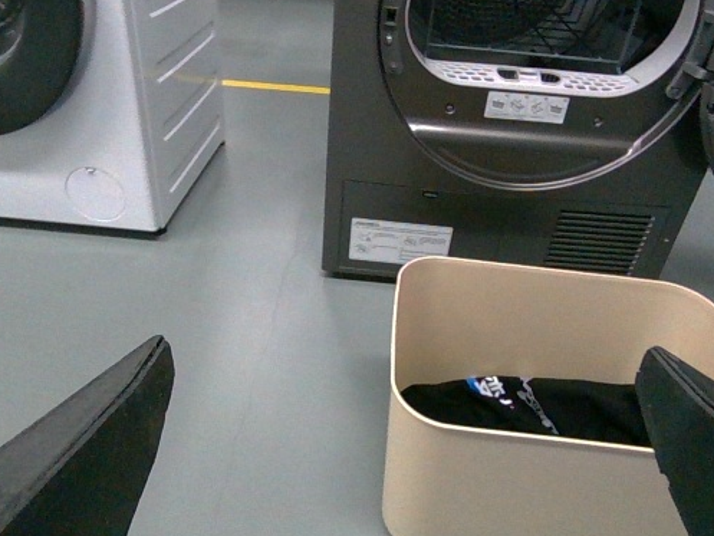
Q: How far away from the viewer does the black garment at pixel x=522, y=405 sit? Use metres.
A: 0.741 metres
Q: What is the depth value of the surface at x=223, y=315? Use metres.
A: 0.947 metres
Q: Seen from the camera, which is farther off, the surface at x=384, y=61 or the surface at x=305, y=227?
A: the surface at x=305, y=227
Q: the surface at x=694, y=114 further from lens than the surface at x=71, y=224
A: nope
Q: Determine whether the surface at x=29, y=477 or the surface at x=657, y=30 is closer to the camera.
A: the surface at x=29, y=477
